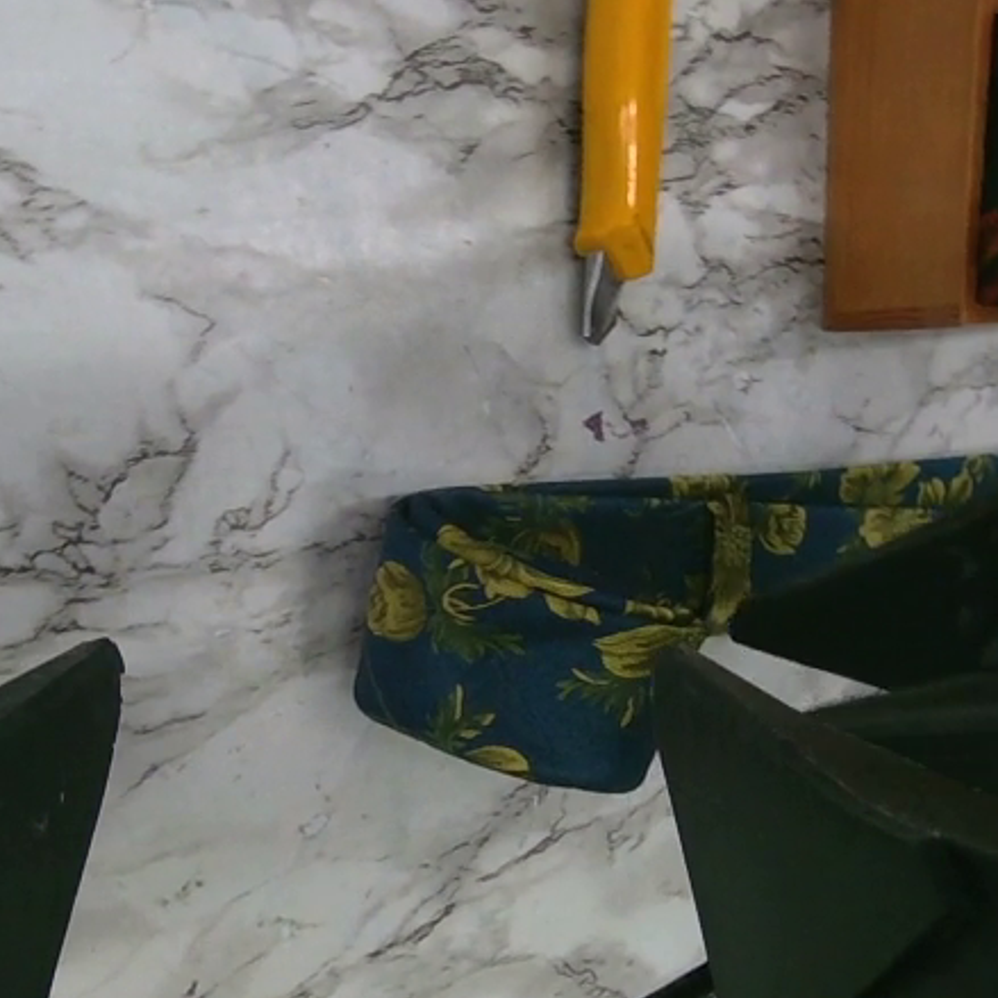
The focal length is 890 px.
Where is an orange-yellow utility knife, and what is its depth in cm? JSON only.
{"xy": [628, 251], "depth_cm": 24.0}
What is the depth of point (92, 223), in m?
0.19
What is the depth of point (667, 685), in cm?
14.3
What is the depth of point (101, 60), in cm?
18.8
